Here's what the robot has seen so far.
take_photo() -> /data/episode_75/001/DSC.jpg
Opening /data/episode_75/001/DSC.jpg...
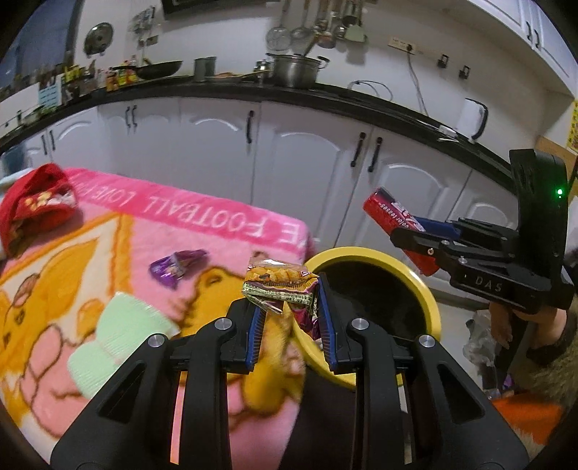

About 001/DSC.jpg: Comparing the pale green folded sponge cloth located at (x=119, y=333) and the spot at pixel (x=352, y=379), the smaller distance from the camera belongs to the pale green folded sponge cloth located at (x=119, y=333).
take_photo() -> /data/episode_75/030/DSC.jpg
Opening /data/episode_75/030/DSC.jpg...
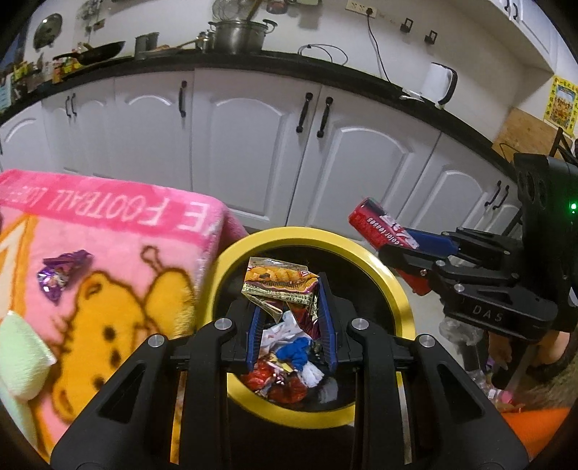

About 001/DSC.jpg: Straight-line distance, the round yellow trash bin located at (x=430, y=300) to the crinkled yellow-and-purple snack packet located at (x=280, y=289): 367 mm.
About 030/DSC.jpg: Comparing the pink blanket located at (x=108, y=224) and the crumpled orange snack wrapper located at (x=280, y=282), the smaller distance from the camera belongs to the crumpled orange snack wrapper.
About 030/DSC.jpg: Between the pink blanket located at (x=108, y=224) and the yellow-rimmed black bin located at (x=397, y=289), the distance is 388 mm.
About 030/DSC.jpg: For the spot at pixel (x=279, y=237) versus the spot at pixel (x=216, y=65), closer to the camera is the spot at pixel (x=279, y=237).
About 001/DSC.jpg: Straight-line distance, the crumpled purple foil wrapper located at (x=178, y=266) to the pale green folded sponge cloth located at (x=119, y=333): 118 mm.
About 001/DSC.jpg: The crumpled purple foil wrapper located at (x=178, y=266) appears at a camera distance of 252 mm.
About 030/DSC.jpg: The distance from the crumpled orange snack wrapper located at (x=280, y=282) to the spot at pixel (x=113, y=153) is 1067 mm.
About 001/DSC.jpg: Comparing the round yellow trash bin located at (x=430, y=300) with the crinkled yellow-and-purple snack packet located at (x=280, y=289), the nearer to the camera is the crinkled yellow-and-purple snack packet.
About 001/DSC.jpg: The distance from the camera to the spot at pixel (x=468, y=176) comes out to 576 mm.
